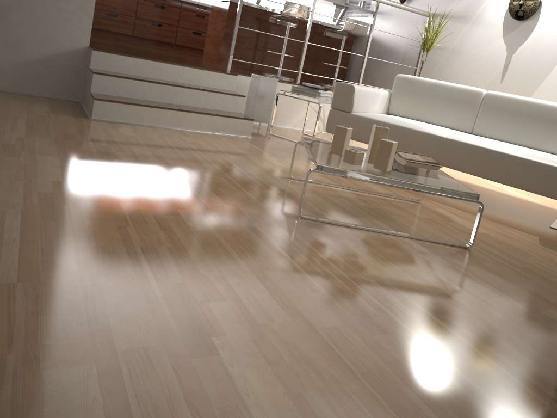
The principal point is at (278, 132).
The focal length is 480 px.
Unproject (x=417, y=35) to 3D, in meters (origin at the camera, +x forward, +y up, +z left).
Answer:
(5.53, 1.13, -1.61)

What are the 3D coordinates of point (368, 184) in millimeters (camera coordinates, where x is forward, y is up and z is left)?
(2979, -325, -563)

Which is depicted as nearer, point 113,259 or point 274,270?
point 113,259

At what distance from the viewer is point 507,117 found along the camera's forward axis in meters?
3.42

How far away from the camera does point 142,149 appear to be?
8.81 ft

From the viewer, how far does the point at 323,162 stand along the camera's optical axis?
2.07m

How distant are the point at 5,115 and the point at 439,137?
2695mm

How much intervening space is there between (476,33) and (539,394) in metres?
4.25

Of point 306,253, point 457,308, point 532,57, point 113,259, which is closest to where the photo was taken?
point 113,259

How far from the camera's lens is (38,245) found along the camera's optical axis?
135cm

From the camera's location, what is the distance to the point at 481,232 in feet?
7.95

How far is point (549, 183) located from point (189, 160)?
204 centimetres

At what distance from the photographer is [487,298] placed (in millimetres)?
1613

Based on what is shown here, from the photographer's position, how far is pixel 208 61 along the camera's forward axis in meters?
6.01

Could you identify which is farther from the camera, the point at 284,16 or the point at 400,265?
the point at 284,16

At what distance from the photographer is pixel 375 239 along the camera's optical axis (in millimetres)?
1976

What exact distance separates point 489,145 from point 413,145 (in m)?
0.47

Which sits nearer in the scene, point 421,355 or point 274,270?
point 421,355

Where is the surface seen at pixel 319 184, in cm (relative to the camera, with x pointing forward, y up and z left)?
(273, -30, -24)

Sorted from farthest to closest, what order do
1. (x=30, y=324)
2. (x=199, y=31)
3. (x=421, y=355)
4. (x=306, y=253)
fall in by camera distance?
1. (x=199, y=31)
2. (x=306, y=253)
3. (x=421, y=355)
4. (x=30, y=324)

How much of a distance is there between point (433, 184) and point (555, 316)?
0.67 metres

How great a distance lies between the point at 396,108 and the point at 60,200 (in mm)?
2838

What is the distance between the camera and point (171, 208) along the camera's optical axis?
1857mm
